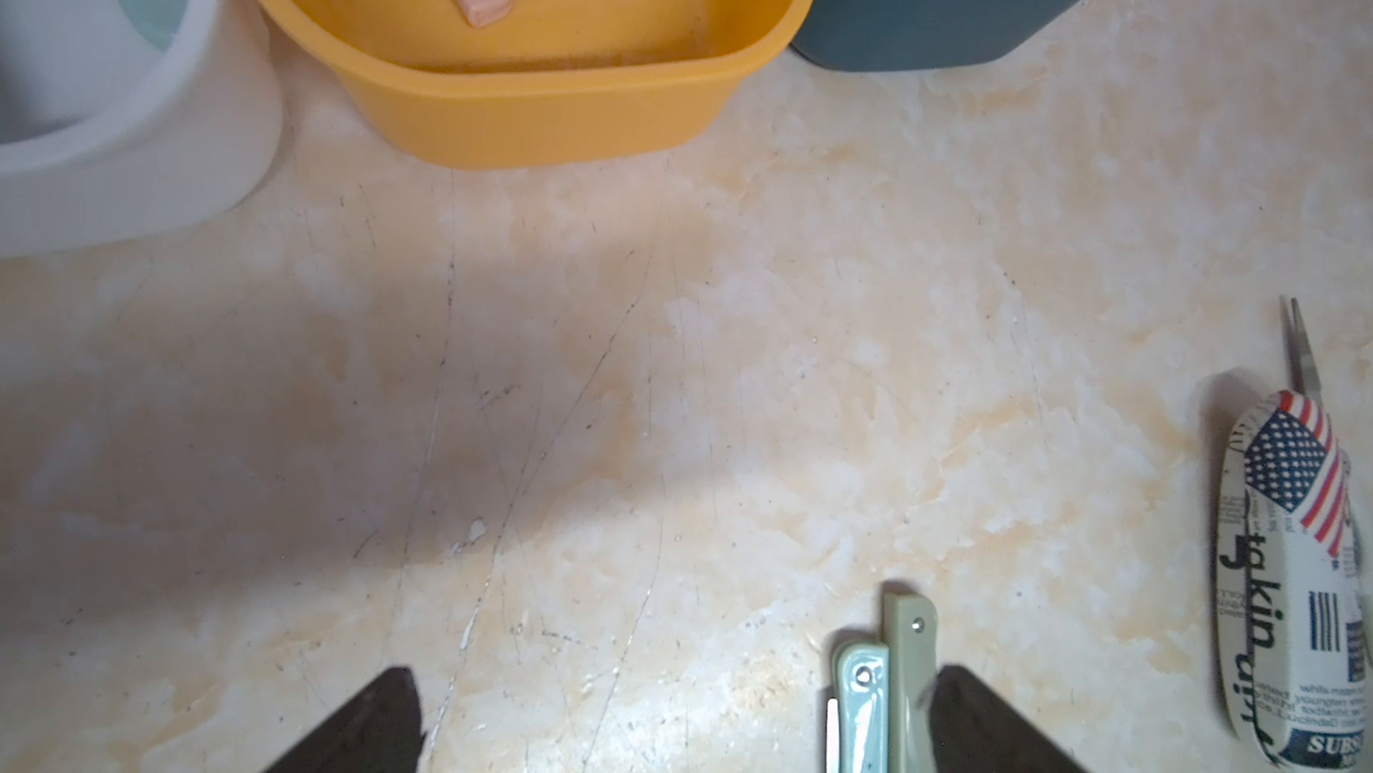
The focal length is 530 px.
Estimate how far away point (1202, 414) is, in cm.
27.6
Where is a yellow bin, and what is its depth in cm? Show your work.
Location: (634, 86)
Opposite edges: (301, 45), (786, 45)
Apparent size = 786 - 301 = 485 px
True size ≈ 13.0 cm
Depth = focal length × true size / apparent size = 530 × 13.0 / 485 = 14.2 cm
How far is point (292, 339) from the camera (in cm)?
17.9
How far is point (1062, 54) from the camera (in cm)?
27.9
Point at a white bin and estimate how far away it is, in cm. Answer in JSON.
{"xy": [137, 135], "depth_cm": 12.2}
